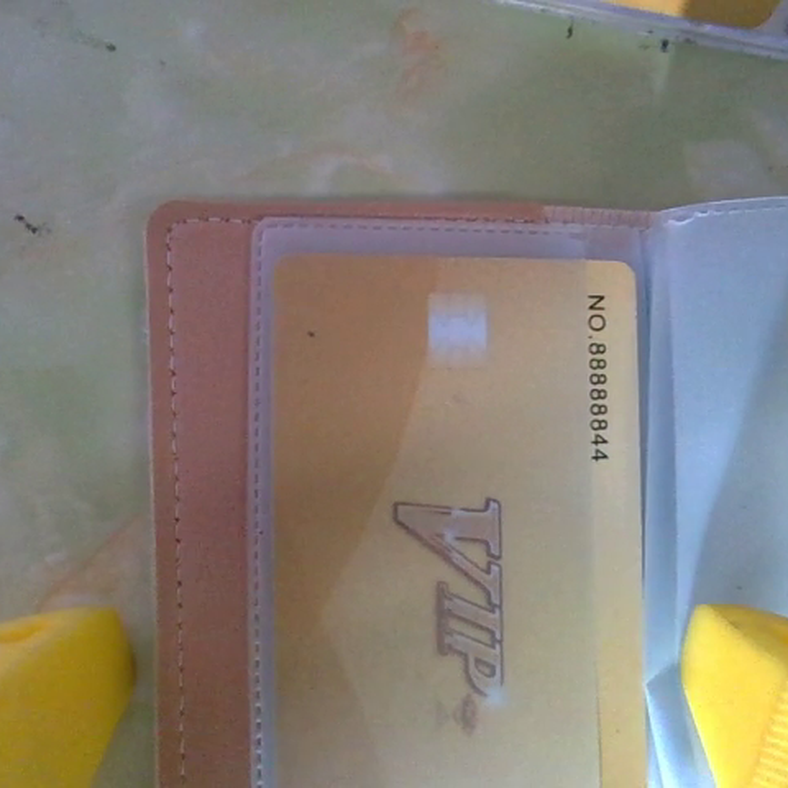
[request] Please estimate the fingertips' distance from the shiny gold card at (426, 542).
[reply] ~0.3 inches
